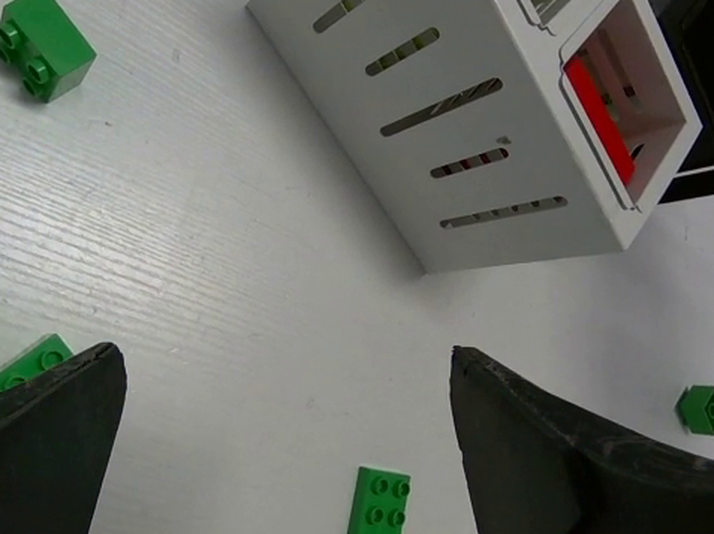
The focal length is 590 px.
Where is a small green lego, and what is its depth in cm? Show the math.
Position in the image: (699, 407)
Edge pixels: (699, 385), (699, 434)
Size in the image = 434 − 385 = 49 px
Real size ≈ 4.4 cm
Depth = focal length × real size ÷ size in the image = 590 × 4.4 ÷ 49 = 53.0 cm
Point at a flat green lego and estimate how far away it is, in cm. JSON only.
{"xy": [376, 527], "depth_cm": 32.5}
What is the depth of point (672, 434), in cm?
52.1
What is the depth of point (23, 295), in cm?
24.6
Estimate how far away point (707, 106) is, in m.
0.31
